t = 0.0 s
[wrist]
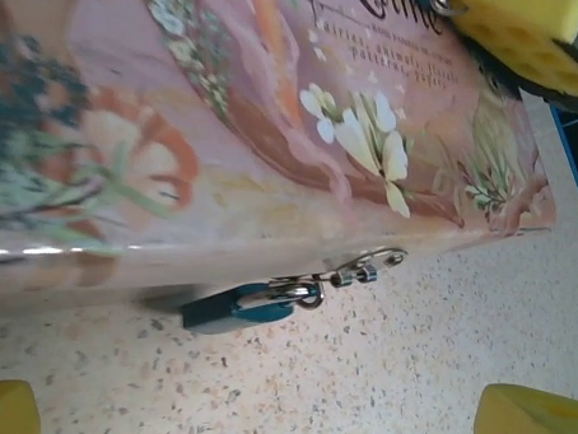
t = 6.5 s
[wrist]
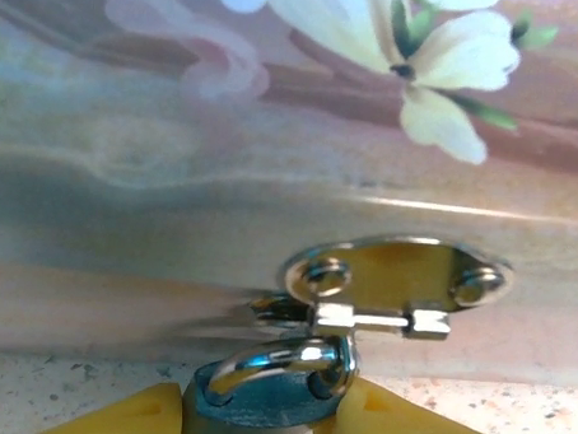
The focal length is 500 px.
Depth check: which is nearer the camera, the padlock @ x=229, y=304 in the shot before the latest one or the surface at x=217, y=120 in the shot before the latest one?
The surface at x=217, y=120 in the shot before the latest one
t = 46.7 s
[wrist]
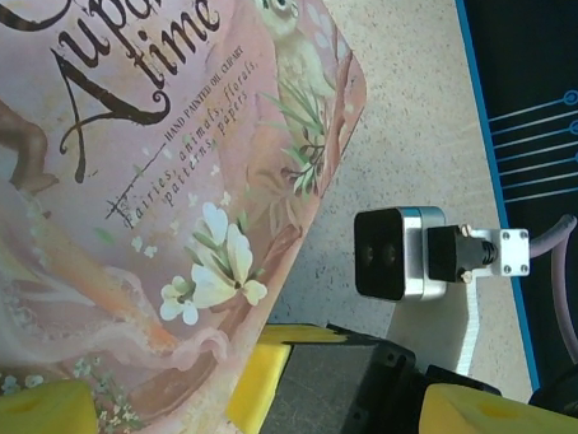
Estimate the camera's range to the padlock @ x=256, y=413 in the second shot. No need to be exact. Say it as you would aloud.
Eight centimetres
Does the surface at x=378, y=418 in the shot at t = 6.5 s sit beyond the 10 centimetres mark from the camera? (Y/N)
N
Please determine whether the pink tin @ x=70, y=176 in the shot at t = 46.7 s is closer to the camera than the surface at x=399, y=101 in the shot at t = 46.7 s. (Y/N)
Y
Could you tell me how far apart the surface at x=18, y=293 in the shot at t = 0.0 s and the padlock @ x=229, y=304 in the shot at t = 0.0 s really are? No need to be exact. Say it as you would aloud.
Eight centimetres
